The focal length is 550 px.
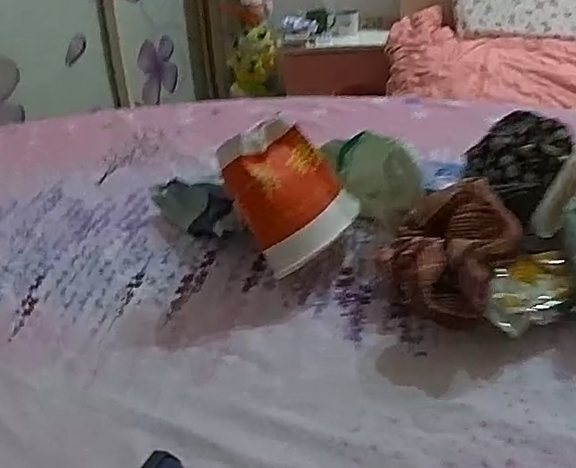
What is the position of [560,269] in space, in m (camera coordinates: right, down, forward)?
(0.153, 0.018, 0.282)

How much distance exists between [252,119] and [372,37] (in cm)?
174.8

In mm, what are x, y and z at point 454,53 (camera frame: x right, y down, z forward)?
(535, -630, 1740)

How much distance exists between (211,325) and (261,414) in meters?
0.07

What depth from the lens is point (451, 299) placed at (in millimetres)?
263

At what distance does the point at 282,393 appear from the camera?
0.26m

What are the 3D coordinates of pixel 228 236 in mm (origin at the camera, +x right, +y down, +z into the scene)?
(-43, 1, 392)

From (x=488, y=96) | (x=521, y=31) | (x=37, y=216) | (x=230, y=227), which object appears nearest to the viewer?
(x=230, y=227)

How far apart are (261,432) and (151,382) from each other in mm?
72

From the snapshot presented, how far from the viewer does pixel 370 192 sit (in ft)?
1.20

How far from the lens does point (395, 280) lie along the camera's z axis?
11.89 inches

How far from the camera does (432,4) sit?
2157mm

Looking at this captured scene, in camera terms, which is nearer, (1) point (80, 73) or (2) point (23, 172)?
(2) point (23, 172)

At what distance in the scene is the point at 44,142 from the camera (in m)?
0.65

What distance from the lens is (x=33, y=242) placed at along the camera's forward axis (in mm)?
428

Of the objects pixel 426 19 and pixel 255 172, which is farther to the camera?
pixel 426 19

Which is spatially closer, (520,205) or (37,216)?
(520,205)

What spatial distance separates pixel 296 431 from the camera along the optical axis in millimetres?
239

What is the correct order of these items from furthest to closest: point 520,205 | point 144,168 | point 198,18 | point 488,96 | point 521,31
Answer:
point 198,18 → point 521,31 → point 488,96 → point 144,168 → point 520,205

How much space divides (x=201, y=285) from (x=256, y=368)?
85mm

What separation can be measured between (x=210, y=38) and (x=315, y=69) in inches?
24.19

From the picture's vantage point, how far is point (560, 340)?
0.26 m

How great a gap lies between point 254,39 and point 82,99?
3.187 ft
